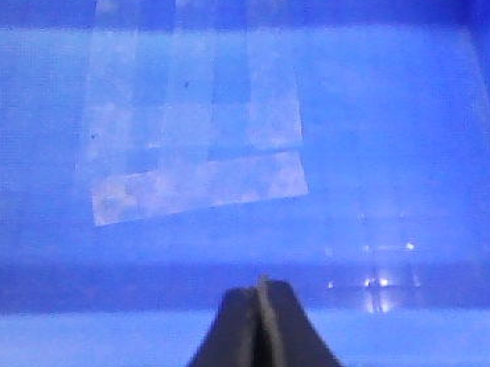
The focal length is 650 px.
[request] how far forward along the gripper's pointing direction is the blue crate seen at [138, 85] relative to the finger tips
(in cm) Number only.
[reply] 30.9
[request] Checking alignment with the blue crate seen at [138, 85]: does the arm go left or right?
[reply] left
